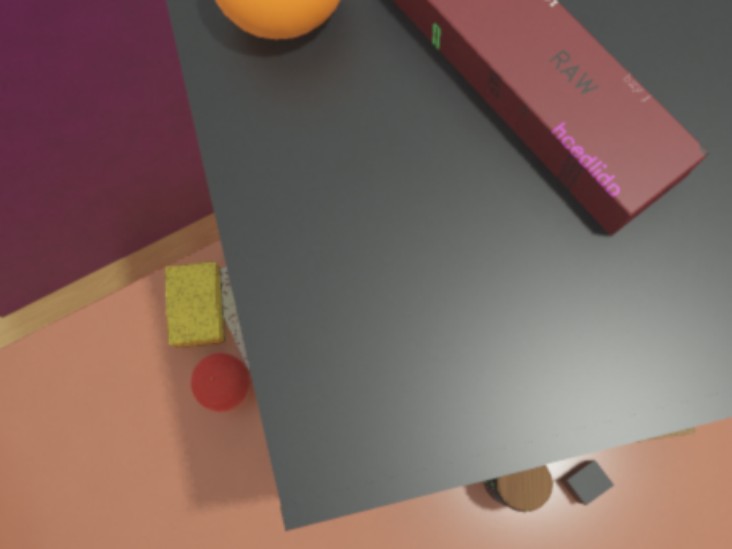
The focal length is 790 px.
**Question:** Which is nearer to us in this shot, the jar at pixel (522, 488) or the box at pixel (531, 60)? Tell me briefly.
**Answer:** Should be the box.

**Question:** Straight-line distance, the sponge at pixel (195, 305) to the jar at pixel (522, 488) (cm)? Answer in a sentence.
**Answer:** It's about 47 centimetres.

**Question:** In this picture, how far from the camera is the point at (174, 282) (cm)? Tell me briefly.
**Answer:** 104 centimetres from the camera.

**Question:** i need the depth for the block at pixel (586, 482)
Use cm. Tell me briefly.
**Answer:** Depth: 94 centimetres.

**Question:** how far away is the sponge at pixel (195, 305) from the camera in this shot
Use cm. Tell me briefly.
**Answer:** 103 centimetres, roughly.

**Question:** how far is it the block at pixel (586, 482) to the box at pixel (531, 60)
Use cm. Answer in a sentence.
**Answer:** The distance is about 68 centimetres.

